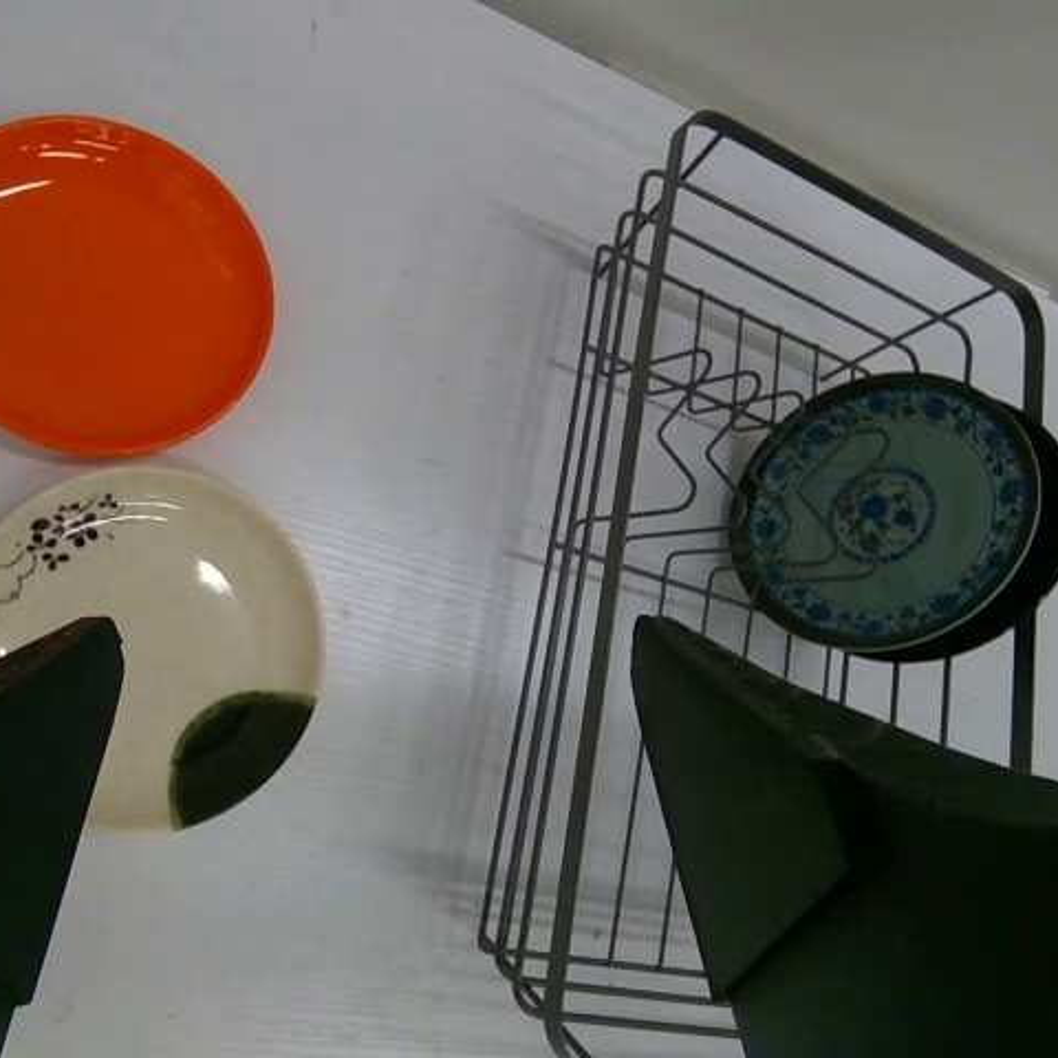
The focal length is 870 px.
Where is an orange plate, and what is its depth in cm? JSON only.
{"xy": [91, 287], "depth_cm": 37.5}
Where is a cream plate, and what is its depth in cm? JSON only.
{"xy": [155, 549], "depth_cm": 37.1}
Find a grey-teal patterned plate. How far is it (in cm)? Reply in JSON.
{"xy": [889, 519], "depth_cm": 44.2}
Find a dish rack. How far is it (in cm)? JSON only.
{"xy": [728, 314], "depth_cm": 52.5}
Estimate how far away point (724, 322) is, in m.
0.522
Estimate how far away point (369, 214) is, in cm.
43.8
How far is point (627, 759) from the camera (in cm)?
45.4
